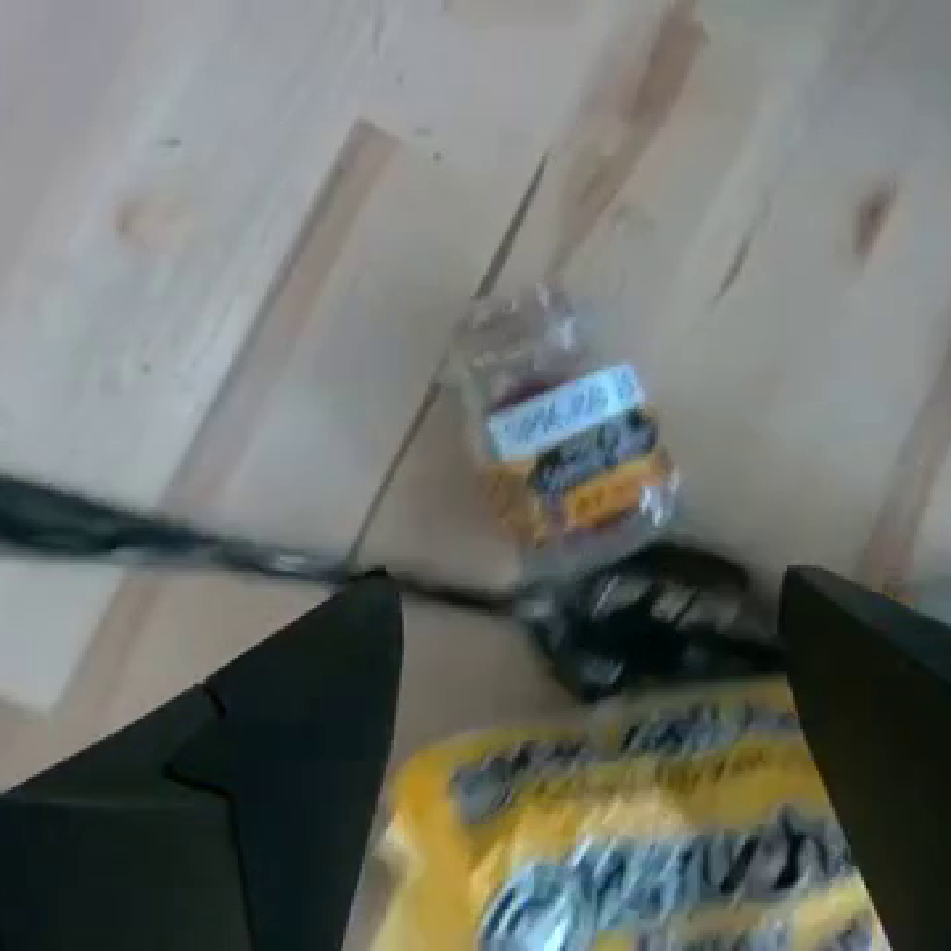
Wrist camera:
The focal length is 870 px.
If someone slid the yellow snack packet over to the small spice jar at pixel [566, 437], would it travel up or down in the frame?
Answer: up
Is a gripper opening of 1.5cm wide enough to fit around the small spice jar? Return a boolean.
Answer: false
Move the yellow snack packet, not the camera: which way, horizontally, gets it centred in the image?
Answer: left
